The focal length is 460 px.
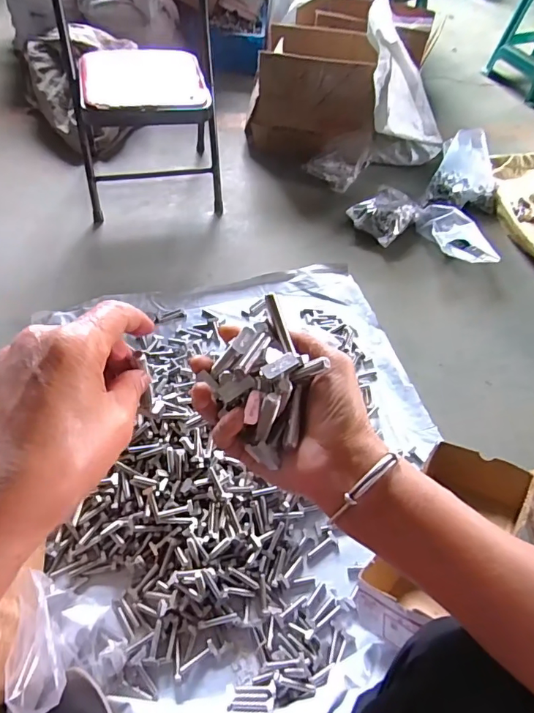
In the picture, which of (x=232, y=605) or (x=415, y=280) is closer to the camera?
(x=232, y=605)

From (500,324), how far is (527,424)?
0.770 ft

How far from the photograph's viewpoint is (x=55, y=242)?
3.661 ft

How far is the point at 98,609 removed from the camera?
64.2 centimetres

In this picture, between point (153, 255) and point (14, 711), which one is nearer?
point (14, 711)

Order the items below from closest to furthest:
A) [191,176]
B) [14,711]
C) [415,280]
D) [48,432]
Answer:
[48,432]
[14,711]
[415,280]
[191,176]

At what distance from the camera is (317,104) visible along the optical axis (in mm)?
1258

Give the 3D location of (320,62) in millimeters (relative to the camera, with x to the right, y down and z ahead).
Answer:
(137, -751, 1181)

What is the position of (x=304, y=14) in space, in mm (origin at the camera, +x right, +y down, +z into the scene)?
(116, -1058, 1428)

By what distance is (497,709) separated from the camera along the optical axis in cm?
25.8

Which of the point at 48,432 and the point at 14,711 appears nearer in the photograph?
the point at 48,432

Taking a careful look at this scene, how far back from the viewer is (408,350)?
984mm

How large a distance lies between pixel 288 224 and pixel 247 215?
4.42 inches

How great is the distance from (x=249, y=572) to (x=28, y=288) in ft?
2.52

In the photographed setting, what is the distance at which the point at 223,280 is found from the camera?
1.06 metres

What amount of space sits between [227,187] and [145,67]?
34.1cm

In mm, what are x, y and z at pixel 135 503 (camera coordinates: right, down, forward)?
(-203, 226, 714)

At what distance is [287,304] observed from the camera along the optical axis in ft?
3.41

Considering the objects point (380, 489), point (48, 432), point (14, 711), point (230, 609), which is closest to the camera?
point (48, 432)

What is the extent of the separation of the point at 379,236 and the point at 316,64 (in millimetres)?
485

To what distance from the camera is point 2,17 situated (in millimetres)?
1827

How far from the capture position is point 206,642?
64.0 centimetres

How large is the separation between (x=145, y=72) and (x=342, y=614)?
3.914ft
